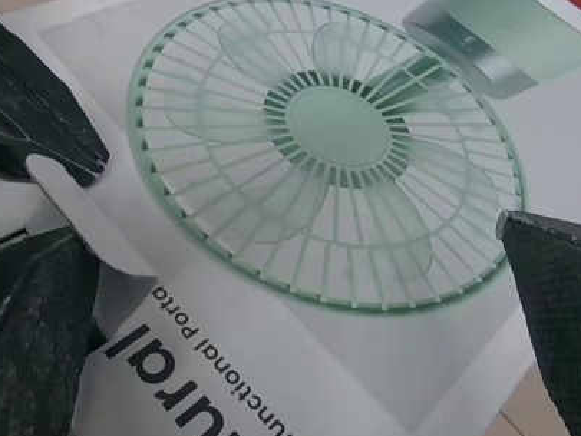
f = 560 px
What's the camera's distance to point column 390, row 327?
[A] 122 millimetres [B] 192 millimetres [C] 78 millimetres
[A]

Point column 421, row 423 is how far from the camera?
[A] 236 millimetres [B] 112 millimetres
[B]

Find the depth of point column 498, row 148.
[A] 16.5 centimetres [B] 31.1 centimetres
[A]

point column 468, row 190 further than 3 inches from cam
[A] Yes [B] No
[A]

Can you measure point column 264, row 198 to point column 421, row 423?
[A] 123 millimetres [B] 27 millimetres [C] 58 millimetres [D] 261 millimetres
[C]

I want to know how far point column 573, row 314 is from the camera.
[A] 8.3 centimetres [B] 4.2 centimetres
[A]

